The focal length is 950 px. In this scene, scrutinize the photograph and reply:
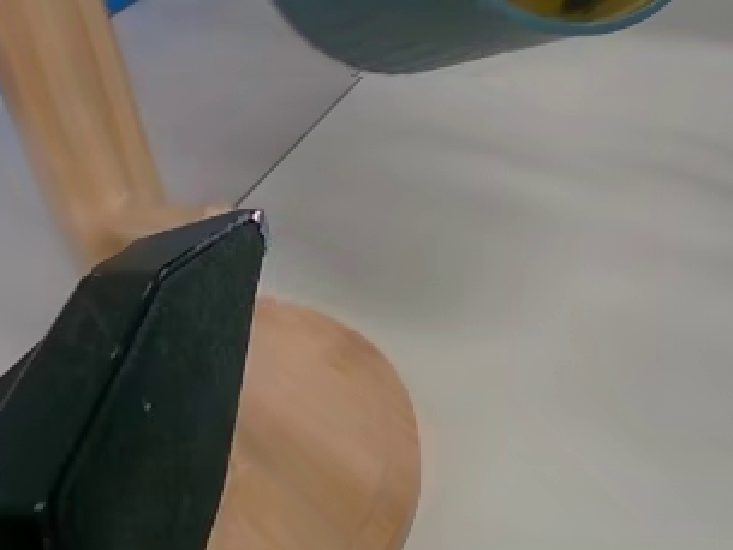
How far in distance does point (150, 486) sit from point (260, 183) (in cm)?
35.9

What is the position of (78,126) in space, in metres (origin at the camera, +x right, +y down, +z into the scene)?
(-0.064, -0.034, 0.221)

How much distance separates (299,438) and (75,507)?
9.92 inches

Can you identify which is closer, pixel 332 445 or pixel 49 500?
pixel 49 500

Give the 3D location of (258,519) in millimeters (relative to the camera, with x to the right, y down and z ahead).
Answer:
(-31, 72, 294)

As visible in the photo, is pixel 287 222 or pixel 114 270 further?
pixel 287 222

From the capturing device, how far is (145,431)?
74 millimetres

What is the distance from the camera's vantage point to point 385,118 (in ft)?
1.470

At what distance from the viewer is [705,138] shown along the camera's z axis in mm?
401

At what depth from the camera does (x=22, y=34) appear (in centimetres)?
20.5

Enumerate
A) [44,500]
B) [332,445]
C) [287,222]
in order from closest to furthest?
[44,500] < [332,445] < [287,222]

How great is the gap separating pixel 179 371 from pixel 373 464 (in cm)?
22.8

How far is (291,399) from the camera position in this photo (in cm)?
32.6

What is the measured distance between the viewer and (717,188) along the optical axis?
376mm

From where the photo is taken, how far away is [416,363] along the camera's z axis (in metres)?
0.335

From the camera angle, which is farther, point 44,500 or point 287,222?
point 287,222

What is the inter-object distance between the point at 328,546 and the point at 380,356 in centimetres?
7.2

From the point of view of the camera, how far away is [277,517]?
0.294 meters

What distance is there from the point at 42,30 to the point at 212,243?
132mm

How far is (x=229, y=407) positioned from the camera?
0.094 meters

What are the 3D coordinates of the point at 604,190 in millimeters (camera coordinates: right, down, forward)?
(99, -35, 385)

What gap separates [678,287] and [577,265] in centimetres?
3.9

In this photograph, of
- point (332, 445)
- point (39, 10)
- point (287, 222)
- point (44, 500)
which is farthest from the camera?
point (287, 222)
